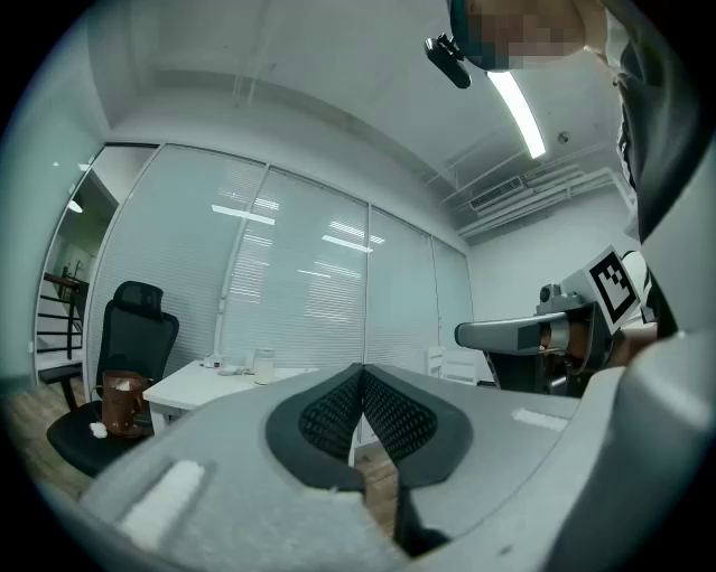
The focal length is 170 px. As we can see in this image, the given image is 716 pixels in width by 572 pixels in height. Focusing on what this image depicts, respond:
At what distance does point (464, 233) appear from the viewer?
2681 mm

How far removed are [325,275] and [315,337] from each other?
0.488m

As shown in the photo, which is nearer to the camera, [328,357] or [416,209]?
[328,357]

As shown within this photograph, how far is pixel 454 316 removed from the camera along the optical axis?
219.1 cm

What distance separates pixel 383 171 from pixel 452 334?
240.4cm

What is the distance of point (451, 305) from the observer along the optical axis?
2.196 metres

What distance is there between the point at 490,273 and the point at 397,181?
216.9 centimetres

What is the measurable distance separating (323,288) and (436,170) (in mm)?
2480

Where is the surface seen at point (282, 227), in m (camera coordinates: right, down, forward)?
(-0.593, -0.460, 1.231)

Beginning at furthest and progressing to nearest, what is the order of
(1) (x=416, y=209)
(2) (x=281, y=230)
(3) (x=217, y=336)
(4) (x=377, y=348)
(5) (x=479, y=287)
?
(5) (x=479, y=287) > (1) (x=416, y=209) > (4) (x=377, y=348) > (2) (x=281, y=230) > (3) (x=217, y=336)

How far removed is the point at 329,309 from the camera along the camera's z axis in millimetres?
1309

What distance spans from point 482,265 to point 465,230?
0.713m

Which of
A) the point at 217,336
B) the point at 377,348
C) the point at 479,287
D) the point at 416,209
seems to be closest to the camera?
the point at 217,336

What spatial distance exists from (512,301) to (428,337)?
164.3 centimetres

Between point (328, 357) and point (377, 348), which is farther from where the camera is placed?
point (377, 348)

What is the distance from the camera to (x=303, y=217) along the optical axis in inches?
52.49

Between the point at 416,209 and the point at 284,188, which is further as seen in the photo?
the point at 416,209

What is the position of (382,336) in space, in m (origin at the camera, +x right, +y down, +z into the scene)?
(0.226, 0.464, 1.505)

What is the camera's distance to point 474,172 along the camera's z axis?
2075 millimetres

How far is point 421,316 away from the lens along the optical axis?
1.831 meters

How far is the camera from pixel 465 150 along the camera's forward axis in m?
1.750

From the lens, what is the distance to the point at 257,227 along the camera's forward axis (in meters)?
1.121

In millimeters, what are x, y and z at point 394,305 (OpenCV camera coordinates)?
(368, 190, 1651)
